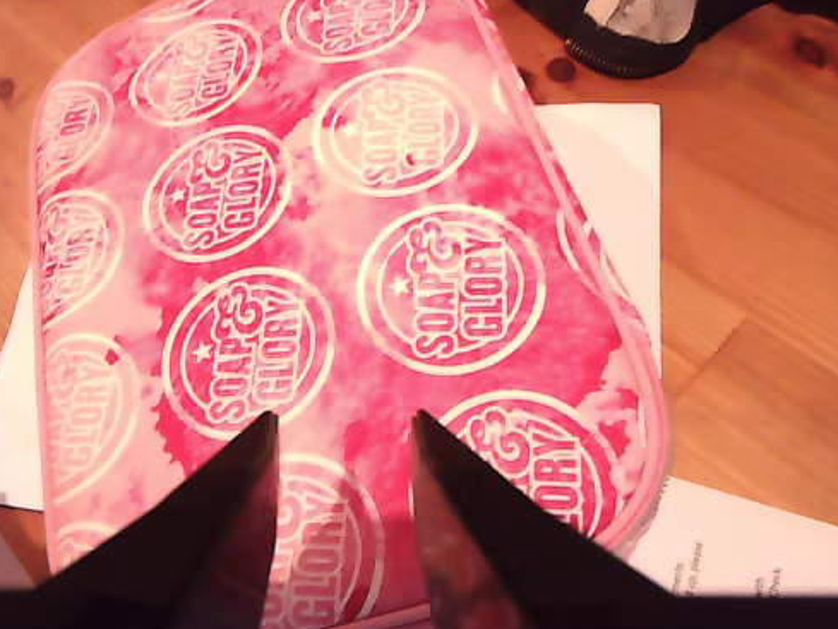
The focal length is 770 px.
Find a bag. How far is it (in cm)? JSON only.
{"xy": [338, 237], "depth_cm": 24.8}
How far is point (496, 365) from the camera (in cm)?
21.8
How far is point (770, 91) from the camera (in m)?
0.34
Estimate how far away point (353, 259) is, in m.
0.24
